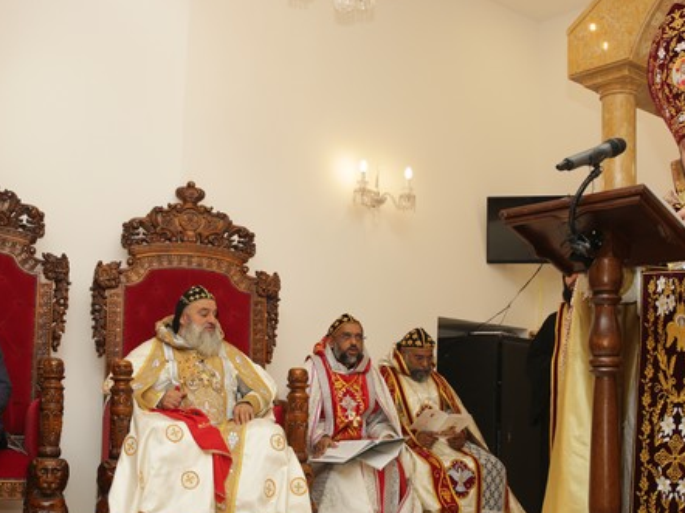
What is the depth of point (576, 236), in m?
3.00
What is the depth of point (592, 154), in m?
2.94
